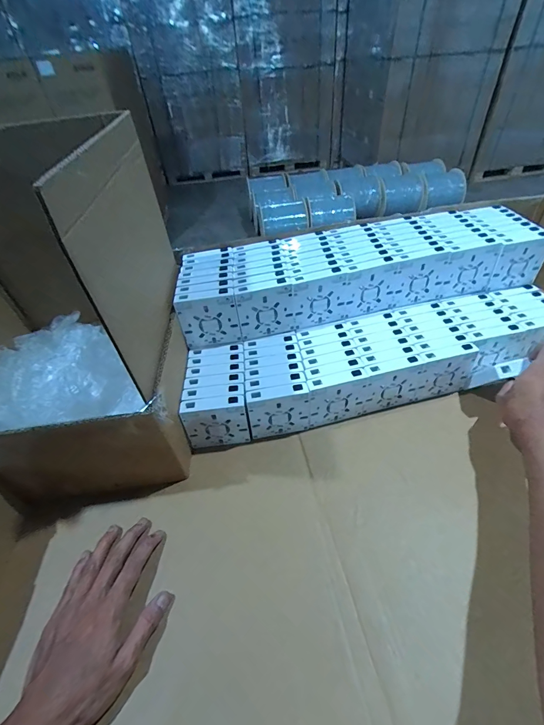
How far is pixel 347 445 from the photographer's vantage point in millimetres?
481

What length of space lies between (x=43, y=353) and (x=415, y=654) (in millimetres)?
561

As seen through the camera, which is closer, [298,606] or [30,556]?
[298,606]

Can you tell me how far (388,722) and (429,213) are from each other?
2.331 ft

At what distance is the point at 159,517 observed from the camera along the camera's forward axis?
0.419m

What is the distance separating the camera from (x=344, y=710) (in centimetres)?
28.6

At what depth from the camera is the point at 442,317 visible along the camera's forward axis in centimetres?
54.2

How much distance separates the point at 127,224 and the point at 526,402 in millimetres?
510

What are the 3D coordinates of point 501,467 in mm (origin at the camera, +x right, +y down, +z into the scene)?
(301, 138, 437)

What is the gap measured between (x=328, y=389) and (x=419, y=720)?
1.064ft

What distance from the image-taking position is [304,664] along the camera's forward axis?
1.022 ft

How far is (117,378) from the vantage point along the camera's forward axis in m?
0.473

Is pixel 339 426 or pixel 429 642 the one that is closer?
pixel 429 642

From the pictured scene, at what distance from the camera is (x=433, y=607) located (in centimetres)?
33.7

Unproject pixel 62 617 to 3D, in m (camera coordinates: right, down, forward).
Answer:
(-0.208, 0.253, 0.331)

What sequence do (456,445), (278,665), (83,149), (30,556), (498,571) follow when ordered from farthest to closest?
(456,445), (30,556), (498,571), (278,665), (83,149)

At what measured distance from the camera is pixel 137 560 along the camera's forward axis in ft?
1.204

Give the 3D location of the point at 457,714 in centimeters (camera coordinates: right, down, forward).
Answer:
(15.7, 29.7, 28.2)

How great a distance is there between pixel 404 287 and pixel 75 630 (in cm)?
59.8

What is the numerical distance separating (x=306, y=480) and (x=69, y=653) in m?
0.293

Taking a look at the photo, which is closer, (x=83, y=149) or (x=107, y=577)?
(x=83, y=149)

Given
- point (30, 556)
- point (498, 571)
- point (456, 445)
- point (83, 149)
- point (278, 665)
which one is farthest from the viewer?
point (456, 445)

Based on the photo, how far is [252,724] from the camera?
28.6cm
